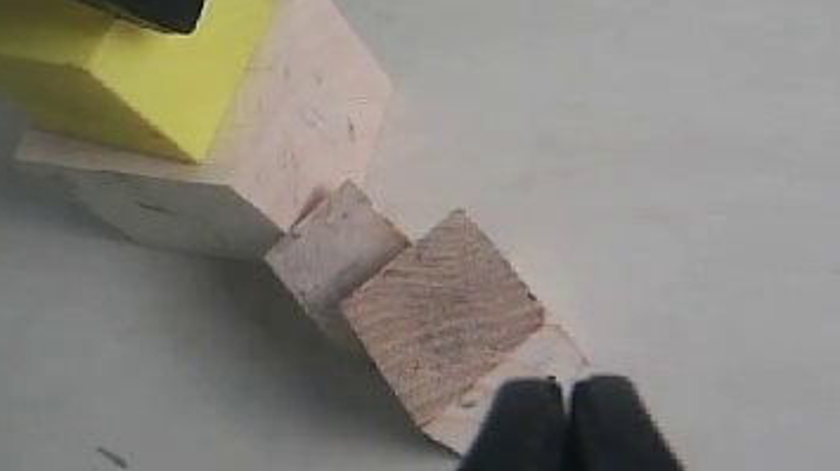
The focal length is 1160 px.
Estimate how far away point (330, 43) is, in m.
0.398
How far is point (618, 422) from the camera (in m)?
0.104
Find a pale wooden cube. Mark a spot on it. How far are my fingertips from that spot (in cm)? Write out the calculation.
Where the fingertips would meet: at (567, 468), depth ≈ 12.0 cm
Pale wooden cube: at (306, 117), depth ≈ 38.7 cm
Forward = object depth - fingertip depth = 38.7 - 12.0 = 26.7 cm
Right of the fingertips ≈ -8.3 cm
Down from the fingertips ≈ -4.2 cm
Distance = sqrt(forward^2 + right^2 + down^2) = sqrt(26.7^2 + (-8.3)^2 + (-4.2)^2) = 28.3 cm
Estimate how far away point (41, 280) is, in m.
0.450
